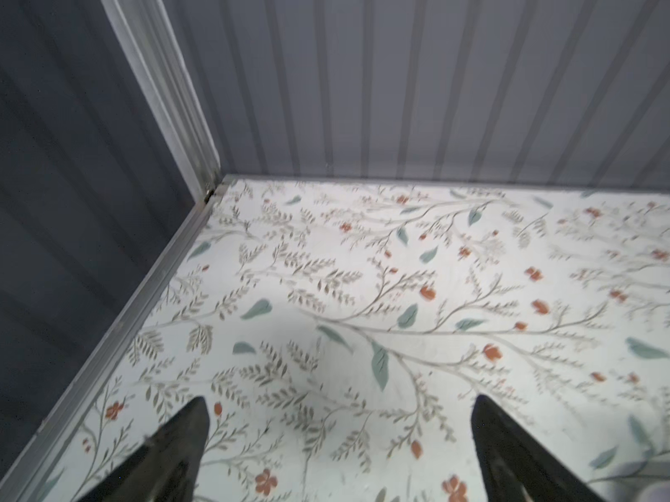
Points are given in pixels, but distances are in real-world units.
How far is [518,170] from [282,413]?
1.437ft

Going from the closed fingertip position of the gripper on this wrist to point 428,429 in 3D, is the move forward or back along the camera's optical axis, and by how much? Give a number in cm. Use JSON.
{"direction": "forward", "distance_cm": 11.6}

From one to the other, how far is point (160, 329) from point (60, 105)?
220 mm

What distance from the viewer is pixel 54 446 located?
221mm

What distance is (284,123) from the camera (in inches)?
16.63

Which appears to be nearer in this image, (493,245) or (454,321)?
(454,321)

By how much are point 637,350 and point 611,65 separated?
295mm

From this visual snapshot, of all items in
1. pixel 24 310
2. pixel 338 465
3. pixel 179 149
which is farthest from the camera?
pixel 179 149

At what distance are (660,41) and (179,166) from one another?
0.61 m

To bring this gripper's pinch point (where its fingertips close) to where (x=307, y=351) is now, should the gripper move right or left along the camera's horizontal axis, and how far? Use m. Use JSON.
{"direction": "left", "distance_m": 0.025}

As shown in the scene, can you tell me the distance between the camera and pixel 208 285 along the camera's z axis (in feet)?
1.01

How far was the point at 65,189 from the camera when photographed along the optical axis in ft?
0.91

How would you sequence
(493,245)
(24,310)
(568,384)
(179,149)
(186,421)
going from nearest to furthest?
(186,421)
(568,384)
(24,310)
(493,245)
(179,149)

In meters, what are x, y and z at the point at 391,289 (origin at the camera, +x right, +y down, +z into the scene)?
(0.059, 0.038, 0.292)

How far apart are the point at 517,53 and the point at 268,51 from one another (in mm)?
299

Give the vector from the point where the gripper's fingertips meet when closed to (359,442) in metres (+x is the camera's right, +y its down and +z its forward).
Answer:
(0.017, 0.081, 0.113)

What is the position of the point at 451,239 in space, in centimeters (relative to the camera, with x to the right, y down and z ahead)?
(13.9, -1.3, 33.4)

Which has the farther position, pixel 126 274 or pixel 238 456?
pixel 126 274

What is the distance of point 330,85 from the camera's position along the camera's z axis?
37.7cm

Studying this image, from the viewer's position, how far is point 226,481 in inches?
7.74

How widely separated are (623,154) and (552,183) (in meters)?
0.08

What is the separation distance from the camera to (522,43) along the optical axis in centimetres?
31.6

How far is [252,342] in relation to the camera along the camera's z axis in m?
0.26

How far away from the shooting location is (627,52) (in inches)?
12.07

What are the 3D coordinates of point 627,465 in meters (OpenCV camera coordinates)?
(0.199, 0.136, 0.188)

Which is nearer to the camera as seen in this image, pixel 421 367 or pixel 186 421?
pixel 186 421

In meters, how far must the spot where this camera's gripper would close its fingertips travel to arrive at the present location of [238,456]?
0.16
